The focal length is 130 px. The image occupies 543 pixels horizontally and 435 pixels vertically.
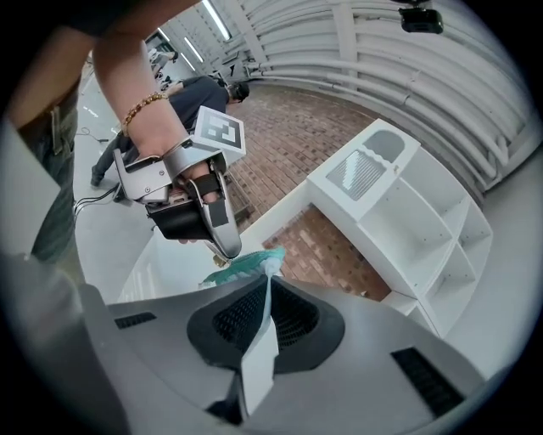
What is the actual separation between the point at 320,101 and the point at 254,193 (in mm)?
1415

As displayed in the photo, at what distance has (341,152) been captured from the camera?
55.6 centimetres

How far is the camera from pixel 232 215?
146 millimetres

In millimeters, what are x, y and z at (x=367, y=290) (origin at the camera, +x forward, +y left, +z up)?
(572, -555, -436)

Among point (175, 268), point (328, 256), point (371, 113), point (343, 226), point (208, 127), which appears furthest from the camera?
point (371, 113)

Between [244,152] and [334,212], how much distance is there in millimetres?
546

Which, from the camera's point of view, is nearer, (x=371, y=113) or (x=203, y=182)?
(x=203, y=182)

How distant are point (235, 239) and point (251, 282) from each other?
69 mm

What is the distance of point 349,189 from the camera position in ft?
1.616

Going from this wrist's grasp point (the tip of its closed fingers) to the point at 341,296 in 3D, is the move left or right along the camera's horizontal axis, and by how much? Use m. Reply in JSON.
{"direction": "right", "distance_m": 0.049}

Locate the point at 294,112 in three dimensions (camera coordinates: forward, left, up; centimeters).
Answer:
(126.2, -27.3, 119.8)

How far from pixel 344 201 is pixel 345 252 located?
38.1cm

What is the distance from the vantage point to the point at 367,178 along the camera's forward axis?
0.476m

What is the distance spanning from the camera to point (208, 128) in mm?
120

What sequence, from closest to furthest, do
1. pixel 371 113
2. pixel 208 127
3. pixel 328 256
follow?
pixel 208 127, pixel 328 256, pixel 371 113

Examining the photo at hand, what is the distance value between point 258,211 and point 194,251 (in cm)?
64.2

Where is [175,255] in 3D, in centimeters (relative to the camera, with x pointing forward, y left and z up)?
(31.7, 28.4, -12.0)

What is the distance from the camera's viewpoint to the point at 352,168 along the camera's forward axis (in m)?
0.516

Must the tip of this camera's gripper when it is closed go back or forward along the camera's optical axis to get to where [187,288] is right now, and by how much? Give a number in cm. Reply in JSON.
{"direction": "forward", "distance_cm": 16.8}

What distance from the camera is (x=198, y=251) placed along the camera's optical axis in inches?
16.27

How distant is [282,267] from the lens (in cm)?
79.6

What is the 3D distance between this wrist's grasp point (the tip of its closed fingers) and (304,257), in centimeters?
72.9

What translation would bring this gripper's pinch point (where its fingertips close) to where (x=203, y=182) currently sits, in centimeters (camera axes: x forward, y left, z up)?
(2.4, 6.9, 8.9)

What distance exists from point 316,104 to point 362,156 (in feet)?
4.129

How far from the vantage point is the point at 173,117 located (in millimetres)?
102

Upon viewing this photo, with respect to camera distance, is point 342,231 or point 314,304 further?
point 342,231

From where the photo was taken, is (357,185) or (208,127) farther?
(357,185)
